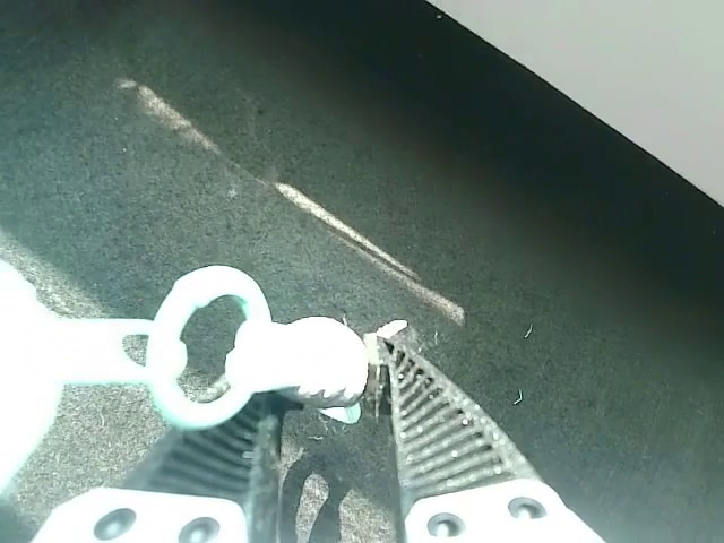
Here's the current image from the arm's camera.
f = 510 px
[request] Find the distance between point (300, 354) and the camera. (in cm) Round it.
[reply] I'd estimate 11 centimetres.
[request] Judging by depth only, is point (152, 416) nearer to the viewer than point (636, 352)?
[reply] Yep.
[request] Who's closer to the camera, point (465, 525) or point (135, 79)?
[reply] I'd say point (465, 525).
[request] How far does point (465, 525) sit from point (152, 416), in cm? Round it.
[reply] Around 18 centimetres, point to point.
